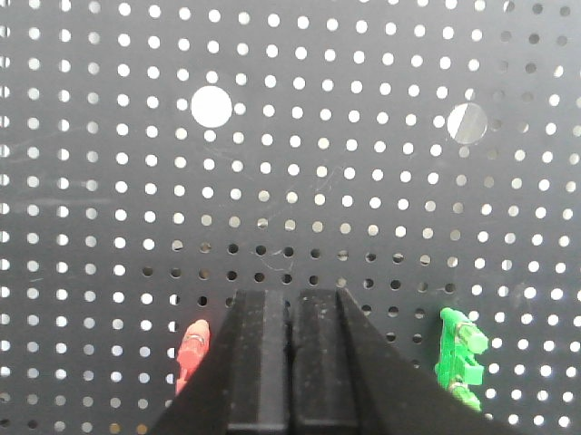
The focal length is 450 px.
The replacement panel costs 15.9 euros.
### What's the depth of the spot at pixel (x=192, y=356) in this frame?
approx. 23.3 centimetres

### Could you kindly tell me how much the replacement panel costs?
15.9 euros

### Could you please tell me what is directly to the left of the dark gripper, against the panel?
A reddish object is against the panel to the left of the gripper.

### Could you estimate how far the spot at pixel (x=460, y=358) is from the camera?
approx. 24.1 centimetres

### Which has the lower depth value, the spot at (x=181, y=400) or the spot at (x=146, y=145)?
the spot at (x=181, y=400)

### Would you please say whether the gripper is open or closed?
The gripper looks closed, with its fingers together.

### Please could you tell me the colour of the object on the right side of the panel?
The object on the right side of the panel is green.

